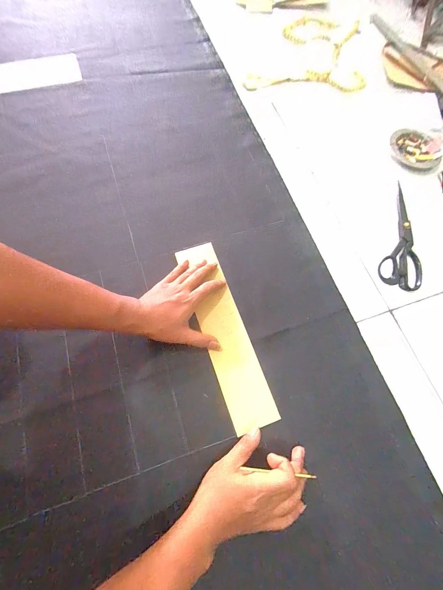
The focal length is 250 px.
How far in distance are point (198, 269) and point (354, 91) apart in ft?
2.016

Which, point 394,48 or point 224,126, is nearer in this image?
point 224,126

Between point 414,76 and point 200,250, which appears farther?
point 414,76

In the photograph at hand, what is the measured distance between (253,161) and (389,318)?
1.332 feet

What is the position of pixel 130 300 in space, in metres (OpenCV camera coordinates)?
(-0.129, 0.008, 0.352)

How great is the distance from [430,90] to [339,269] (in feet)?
1.913

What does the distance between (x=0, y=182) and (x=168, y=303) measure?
44.8cm

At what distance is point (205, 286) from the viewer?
0.409 meters

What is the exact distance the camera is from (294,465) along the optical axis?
0.330 metres

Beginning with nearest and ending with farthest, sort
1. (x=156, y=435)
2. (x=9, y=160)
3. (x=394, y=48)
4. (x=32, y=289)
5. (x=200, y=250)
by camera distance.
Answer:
(x=32, y=289), (x=156, y=435), (x=200, y=250), (x=9, y=160), (x=394, y=48)

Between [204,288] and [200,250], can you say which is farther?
[200,250]

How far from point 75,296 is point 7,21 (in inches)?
32.71

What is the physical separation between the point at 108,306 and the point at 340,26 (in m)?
0.975

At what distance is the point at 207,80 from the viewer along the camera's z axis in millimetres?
651

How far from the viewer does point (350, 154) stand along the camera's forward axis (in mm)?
543

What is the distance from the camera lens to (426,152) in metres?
0.544

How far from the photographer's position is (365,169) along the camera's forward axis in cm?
53.1

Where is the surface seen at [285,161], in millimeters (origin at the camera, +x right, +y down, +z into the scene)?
(140, -294, 548)

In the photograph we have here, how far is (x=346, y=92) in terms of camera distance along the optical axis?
1.996 ft

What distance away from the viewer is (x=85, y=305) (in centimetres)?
30.0

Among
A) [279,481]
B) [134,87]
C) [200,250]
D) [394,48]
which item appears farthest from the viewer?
[394,48]

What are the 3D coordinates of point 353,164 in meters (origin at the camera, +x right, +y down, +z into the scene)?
(0.284, -0.282, 0.537)

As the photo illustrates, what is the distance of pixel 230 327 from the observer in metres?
0.421
